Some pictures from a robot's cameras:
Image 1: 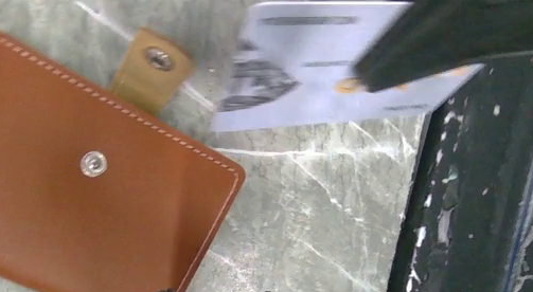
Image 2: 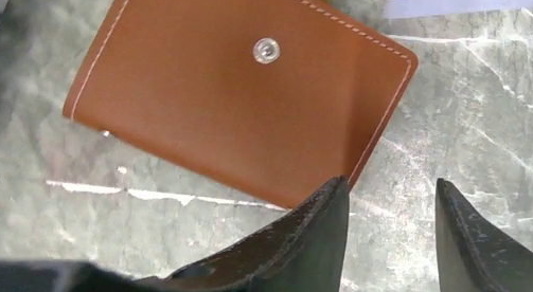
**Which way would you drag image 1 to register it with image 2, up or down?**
Up

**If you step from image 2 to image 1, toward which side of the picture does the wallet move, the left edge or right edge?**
Left edge

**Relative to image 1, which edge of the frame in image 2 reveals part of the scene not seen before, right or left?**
Left

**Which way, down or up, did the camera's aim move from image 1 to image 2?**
Down

